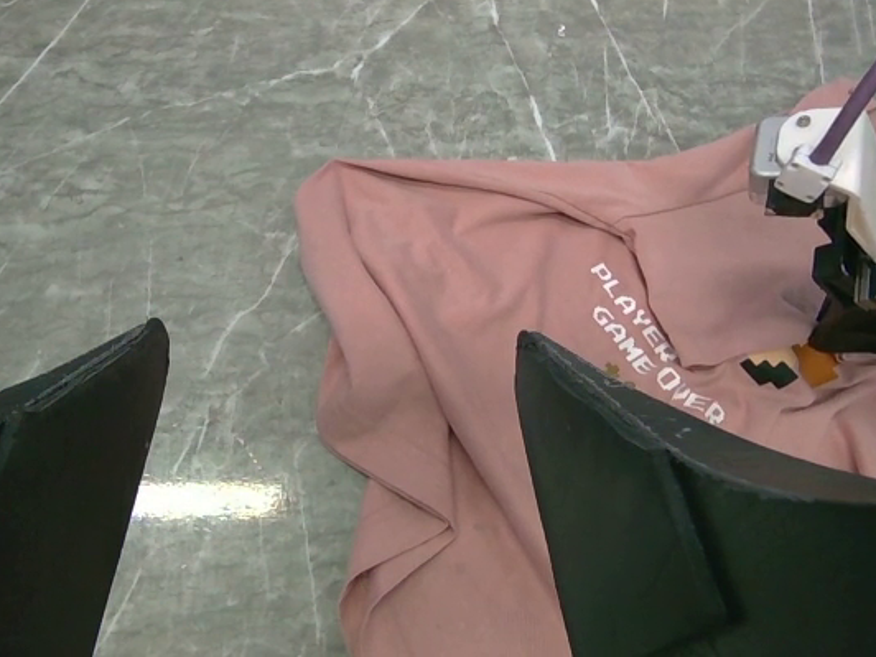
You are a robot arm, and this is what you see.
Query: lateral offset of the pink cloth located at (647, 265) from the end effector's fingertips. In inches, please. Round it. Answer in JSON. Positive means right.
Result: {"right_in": 8}
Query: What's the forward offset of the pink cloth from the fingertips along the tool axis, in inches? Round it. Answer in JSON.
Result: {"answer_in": 8}
